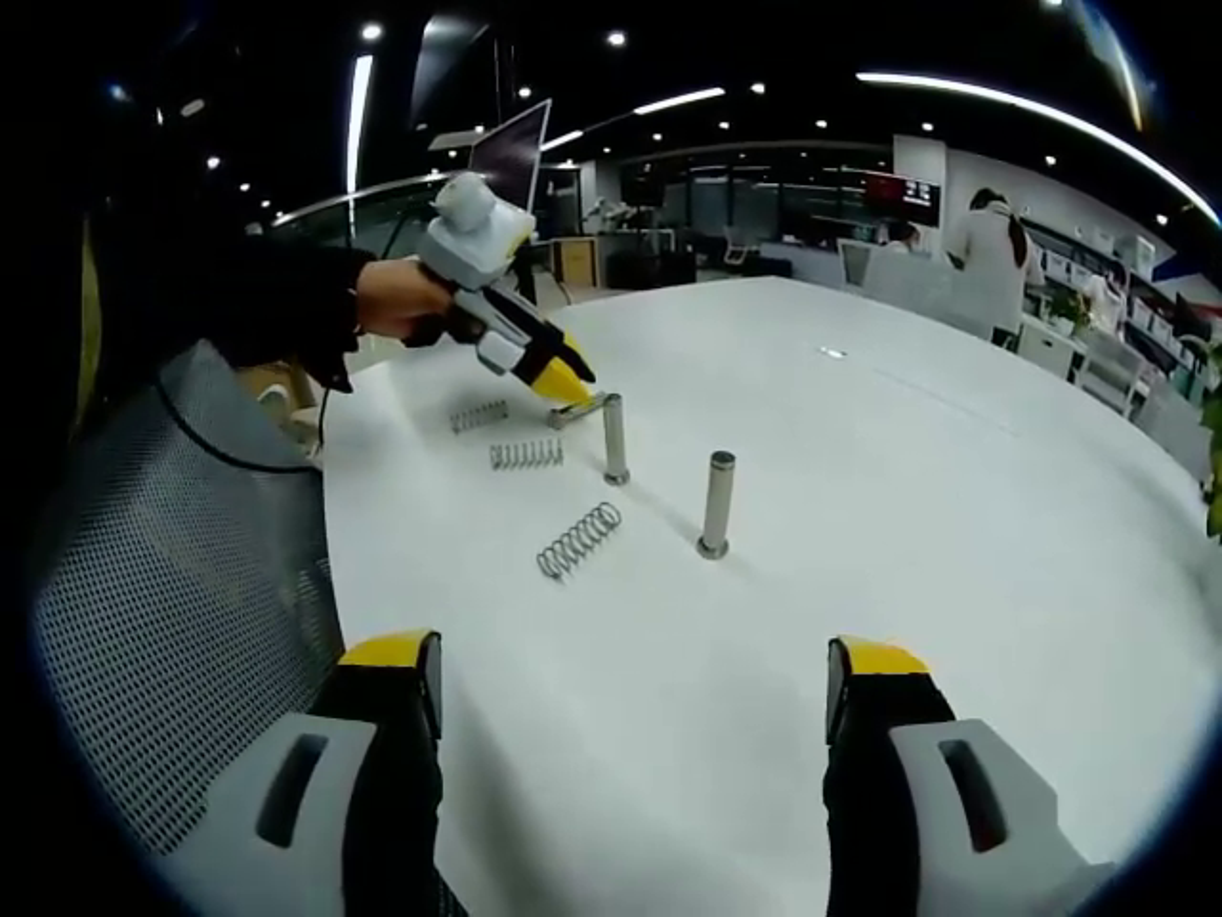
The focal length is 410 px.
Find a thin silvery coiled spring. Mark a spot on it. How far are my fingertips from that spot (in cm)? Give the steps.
Where the fingertips would meet: at (638, 650), depth ≈ 12.5 cm
Thin silvery coiled spring: at (510, 457), depth ≈ 29.6 cm
Ahead = object depth − fingertip depth = 29.6 − 12.5 = 17.1 cm
Right of the fingertips ≈ -9.1 cm
Down from the fingertips ≈ -6.8 cm
Total distance = √(ahead² + right² + down²) = √(17.1² + (-9.1)² + (-6.8)²) = 20.5 cm
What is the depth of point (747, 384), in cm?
39.0
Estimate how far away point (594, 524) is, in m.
0.232
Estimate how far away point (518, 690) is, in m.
0.147
